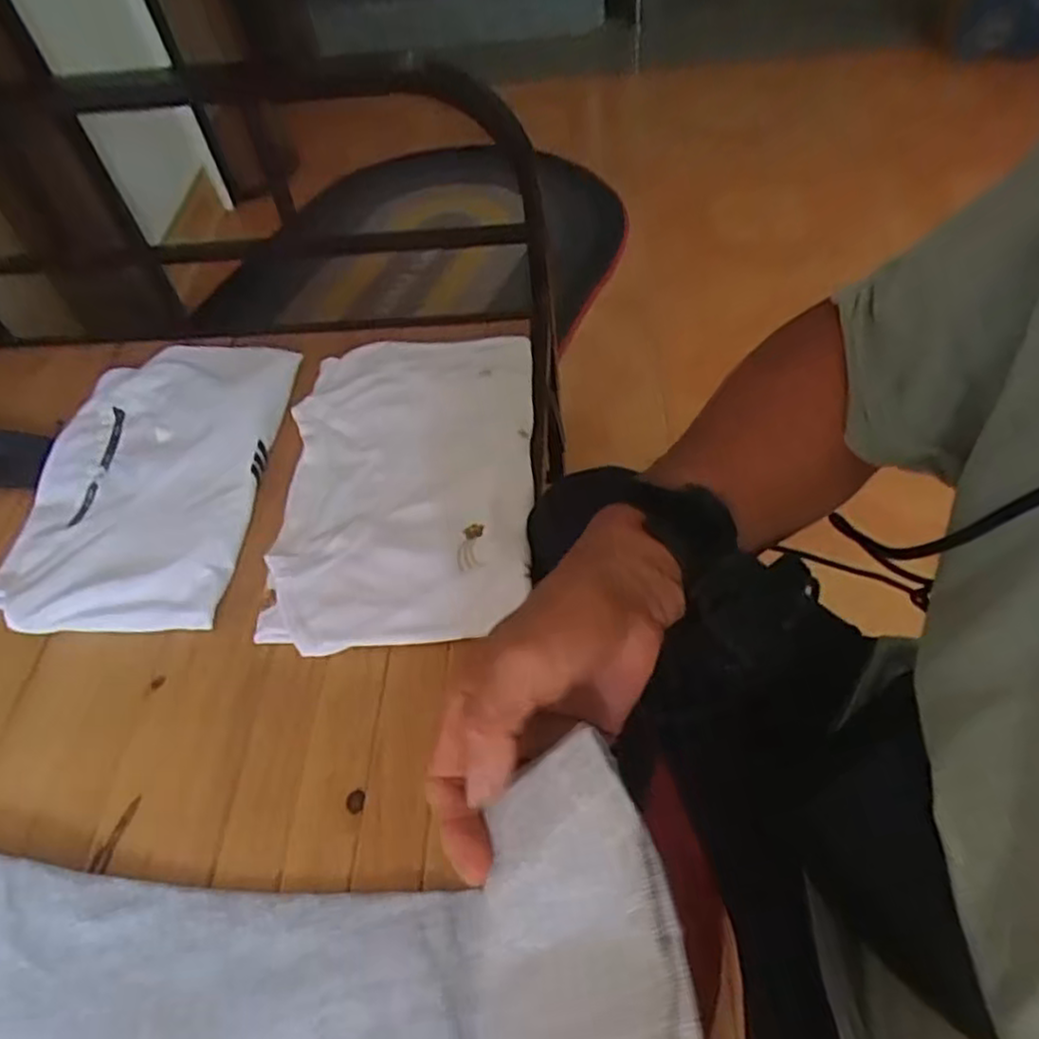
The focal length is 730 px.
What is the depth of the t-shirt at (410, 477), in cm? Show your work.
Edge pixels: (392, 342), (392, 645)
Actual size ≈ 28.3 cm
Size in the image = 645 - 342 = 303 px
Distance = focal length · actual size / size in the image = 730 · 28.3 / 303 = 68.2 cm
